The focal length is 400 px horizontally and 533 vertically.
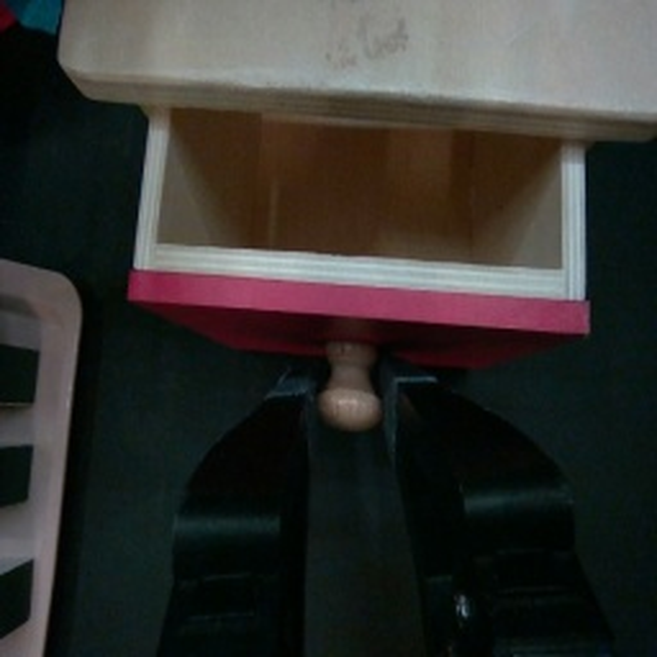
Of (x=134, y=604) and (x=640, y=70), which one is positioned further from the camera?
(x=134, y=604)

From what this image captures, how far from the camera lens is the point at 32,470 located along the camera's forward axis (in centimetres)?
18.8

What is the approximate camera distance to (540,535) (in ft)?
0.233

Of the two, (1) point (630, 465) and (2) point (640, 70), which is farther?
(1) point (630, 465)

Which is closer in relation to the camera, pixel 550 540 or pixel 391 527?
pixel 550 540

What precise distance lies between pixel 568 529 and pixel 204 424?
0.159 metres

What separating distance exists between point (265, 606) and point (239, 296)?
0.053m

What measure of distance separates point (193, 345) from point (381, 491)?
0.104 meters

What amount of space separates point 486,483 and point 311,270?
2.06 inches

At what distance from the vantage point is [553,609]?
6.6 cm

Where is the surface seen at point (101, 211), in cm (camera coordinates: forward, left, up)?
(20.7, 11.7, 4.6)

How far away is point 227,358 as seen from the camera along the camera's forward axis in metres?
0.195

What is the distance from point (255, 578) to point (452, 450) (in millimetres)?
43

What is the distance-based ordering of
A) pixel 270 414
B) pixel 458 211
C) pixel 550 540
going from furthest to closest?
1. pixel 458 211
2. pixel 270 414
3. pixel 550 540

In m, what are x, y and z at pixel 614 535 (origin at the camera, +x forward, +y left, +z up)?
(0.175, -0.126, -0.067)

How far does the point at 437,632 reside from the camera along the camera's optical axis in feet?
0.324

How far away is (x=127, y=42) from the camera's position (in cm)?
9.3

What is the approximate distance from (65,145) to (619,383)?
29.0 cm

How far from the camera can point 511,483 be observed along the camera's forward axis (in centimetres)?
7.3

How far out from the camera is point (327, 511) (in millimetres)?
184

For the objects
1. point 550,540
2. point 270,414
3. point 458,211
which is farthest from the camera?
point 458,211

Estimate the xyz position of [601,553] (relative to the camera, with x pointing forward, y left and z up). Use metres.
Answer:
(0.174, -0.119, -0.073)

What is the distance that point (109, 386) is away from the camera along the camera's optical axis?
19.7 centimetres
